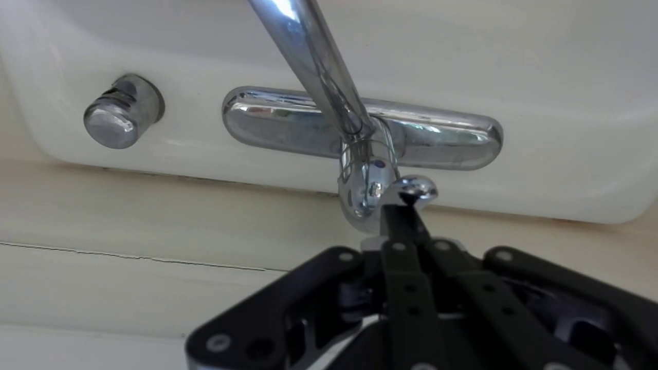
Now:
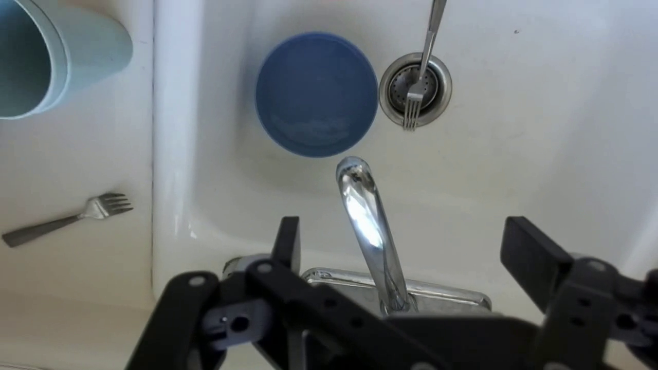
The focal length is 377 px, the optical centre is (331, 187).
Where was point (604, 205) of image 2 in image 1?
out of view
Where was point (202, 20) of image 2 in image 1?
out of view
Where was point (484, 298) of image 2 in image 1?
[494, 125]
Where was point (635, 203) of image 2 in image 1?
out of view
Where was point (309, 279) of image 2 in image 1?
[235, 104]
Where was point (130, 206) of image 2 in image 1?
out of view
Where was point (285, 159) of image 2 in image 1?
out of view
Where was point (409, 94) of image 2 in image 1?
out of view
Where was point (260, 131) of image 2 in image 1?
out of view
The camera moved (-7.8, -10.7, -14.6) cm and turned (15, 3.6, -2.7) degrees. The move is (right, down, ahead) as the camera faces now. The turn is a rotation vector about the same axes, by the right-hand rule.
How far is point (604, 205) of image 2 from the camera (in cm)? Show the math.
Match in image 1: out of view, so can't triangulate
Depth by eye ≈ 61.6 cm
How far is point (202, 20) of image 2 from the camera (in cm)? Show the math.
Match in image 1: out of view, so can't triangulate
Depth by eye ≈ 37.2 cm
